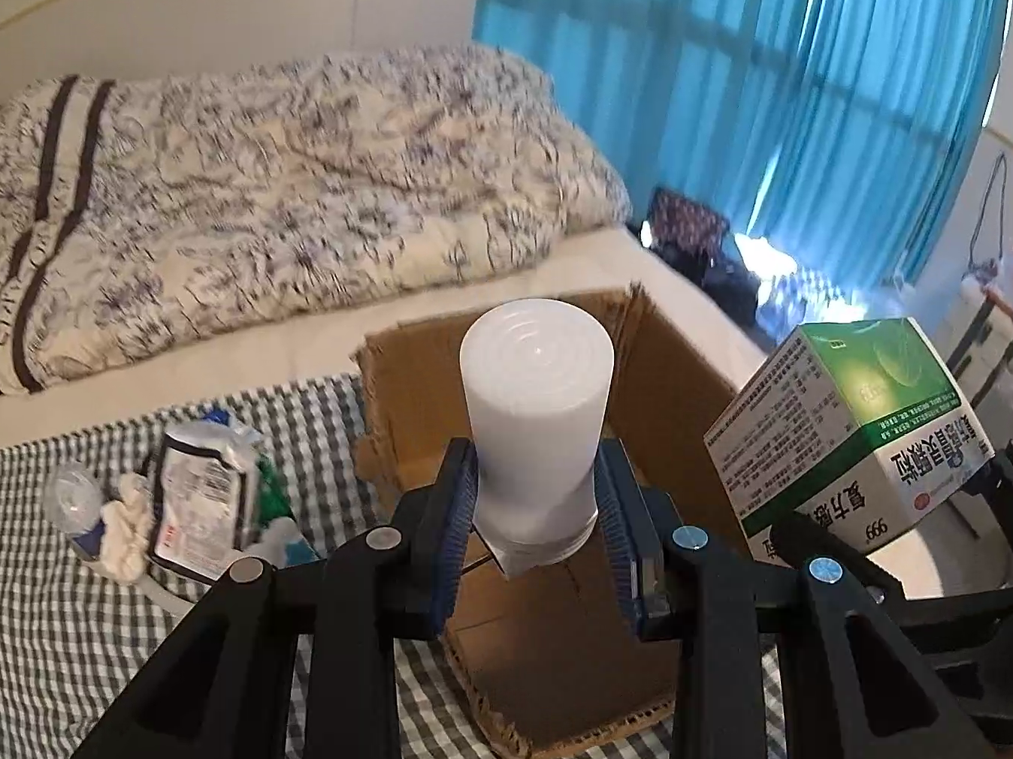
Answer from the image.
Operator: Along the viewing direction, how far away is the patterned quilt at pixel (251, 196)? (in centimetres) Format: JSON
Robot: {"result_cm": 59.6}
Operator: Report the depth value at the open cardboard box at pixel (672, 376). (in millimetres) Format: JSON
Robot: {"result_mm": 347}
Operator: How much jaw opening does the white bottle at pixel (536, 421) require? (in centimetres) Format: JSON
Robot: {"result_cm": 2.8}
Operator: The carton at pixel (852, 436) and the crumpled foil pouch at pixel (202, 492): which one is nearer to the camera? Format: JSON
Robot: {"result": "carton"}
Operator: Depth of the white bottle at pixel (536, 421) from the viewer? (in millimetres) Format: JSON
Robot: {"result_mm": 86}
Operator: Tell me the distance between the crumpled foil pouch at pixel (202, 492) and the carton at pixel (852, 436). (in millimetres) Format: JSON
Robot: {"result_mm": 392}
